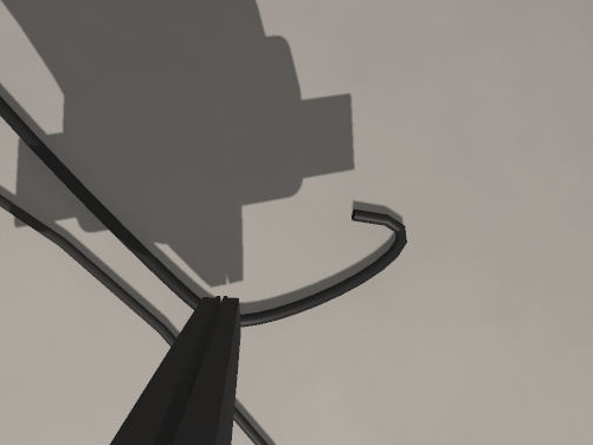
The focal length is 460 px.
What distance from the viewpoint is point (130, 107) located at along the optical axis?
0.649ft

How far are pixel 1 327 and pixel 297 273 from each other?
0.11 meters

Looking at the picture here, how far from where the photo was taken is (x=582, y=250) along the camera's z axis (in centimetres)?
22.4

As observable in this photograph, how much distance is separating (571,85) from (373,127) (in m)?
0.12

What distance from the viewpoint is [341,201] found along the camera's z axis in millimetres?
206

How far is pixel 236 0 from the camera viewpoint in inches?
8.60

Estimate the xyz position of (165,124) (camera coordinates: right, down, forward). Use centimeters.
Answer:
(-5.6, -4.1, 19.9)

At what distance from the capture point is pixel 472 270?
211 mm

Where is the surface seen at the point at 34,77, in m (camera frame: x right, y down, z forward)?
(-0.107, -0.059, 0.193)

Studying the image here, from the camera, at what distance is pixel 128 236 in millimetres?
181

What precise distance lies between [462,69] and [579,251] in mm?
107

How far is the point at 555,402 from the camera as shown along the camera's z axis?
0.670 ft

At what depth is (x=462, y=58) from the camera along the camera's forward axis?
23.6 centimetres

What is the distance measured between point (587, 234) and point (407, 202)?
0.311 ft

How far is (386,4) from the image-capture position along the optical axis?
23.4 cm

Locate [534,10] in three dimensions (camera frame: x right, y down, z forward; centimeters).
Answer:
(12.8, -11.4, 25.1)

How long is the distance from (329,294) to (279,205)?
0.143ft
